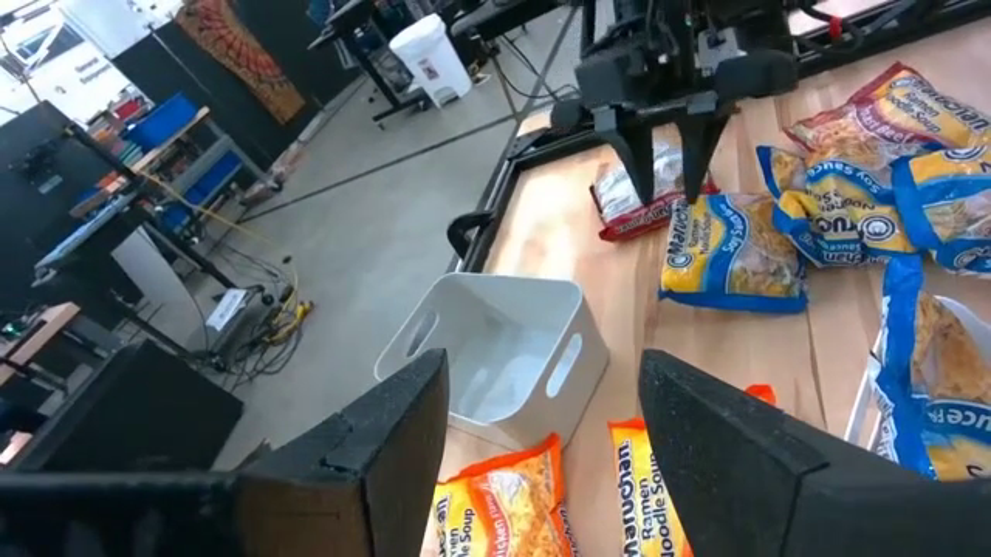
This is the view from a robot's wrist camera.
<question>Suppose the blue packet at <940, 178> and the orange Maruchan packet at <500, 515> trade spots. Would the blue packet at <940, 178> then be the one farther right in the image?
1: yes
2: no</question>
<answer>2</answer>
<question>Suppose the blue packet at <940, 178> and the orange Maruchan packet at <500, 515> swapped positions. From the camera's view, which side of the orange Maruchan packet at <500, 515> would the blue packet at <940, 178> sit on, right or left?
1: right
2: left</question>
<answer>2</answer>
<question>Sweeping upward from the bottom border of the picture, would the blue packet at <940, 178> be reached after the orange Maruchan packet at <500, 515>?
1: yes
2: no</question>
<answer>1</answer>
